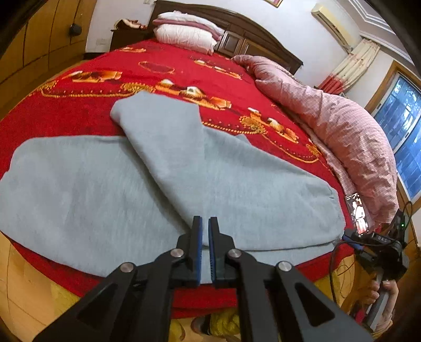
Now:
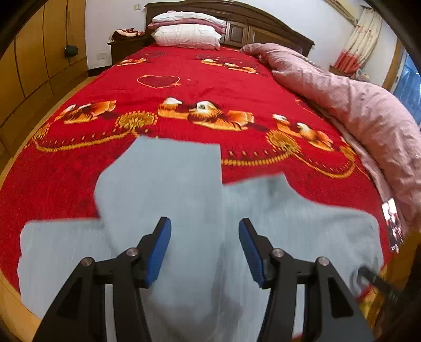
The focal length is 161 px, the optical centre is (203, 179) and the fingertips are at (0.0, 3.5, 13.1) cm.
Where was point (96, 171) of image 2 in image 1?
[102, 112]
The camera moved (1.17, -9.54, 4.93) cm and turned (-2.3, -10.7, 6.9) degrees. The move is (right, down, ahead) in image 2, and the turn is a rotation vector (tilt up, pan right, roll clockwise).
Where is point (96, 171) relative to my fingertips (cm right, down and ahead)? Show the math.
Same point in image 1: (102, 112)
Lens distortion: too large to triangulate
Estimated depth ≈ 19.6 cm
Right of the camera ≈ -15.6 cm
Down from the camera ≈ -1.1 cm
From the fingertips = (right, down, depth) - fingertips = (-15.6, -1.1, 19.6) - (0.0, 3.5, 13.1) = (-15.6, -4.6, 6.5) cm
Is that point where the fingertips would close? no
